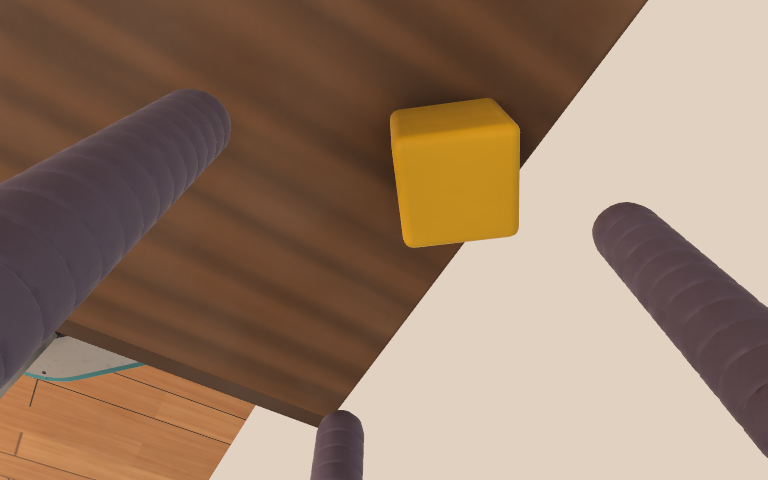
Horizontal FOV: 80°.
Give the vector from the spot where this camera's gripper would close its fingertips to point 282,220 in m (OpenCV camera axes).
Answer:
(-0.039, -0.016, 0.028)

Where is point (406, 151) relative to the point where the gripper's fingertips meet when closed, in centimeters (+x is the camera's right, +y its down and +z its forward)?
(0.4, -3.2, -2.0)

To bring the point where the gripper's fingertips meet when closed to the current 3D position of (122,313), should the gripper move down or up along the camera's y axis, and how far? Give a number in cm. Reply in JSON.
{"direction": "down", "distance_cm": 2.1}

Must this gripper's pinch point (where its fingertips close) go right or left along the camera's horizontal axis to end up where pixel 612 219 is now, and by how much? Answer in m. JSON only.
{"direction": "right", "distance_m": 0.058}

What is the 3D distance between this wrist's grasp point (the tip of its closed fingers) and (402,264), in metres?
0.04

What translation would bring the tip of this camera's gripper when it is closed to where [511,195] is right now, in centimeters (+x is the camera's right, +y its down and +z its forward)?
(3.3, -2.2, -1.4)

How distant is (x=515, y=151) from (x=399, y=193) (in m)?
0.03

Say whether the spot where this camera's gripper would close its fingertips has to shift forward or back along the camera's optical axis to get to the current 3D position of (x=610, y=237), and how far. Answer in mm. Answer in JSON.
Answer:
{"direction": "back", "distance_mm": 23}

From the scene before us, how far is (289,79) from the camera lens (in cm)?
14.5

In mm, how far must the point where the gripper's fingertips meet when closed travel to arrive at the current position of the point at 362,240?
35

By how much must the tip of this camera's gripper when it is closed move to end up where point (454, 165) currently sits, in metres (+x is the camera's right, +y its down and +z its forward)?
(0.017, -0.029, -0.018)

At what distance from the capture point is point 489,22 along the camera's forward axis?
137 millimetres

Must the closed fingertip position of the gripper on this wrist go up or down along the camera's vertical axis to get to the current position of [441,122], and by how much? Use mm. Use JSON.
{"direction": "up", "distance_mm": 42}

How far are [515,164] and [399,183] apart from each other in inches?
1.23

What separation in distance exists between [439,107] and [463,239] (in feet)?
0.14

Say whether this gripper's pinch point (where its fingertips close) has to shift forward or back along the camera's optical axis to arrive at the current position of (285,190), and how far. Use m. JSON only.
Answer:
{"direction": "forward", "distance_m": 0.022}

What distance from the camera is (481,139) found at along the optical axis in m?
0.12

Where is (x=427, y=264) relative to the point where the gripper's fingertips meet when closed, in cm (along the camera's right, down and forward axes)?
(1.5, 0.0, 3.8)

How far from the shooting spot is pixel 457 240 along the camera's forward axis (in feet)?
0.44

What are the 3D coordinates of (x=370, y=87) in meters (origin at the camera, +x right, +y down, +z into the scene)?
(-0.004, -0.048, 0.146)
